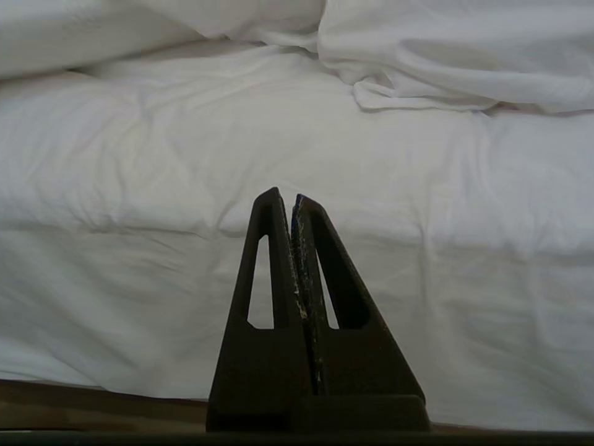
<question>Is the spot at pixel column 26, row 194 or is the spot at pixel column 473, row 112 the farther one from the camera?</question>
<answer>the spot at pixel column 473, row 112</answer>
<question>In the actual world, the spot at pixel column 473, row 112 is how far from the spot at pixel column 26, row 194?</question>
<answer>~36.9 centimetres</answer>
<question>How far from the camera would you say the spot at pixel column 126, row 172 is?</question>
<answer>~30.3 centimetres</answer>
<question>How far from the camera would you say the spot at pixel column 106, row 225 is?</question>
<answer>~30.2 centimetres</answer>
<question>From the camera, how far is the spot at pixel column 435, row 308?</question>
<answer>~32.6 centimetres</answer>
<question>What's the camera's distance to the spot at pixel column 508, row 274?</question>
<answer>~30.8 centimetres</answer>
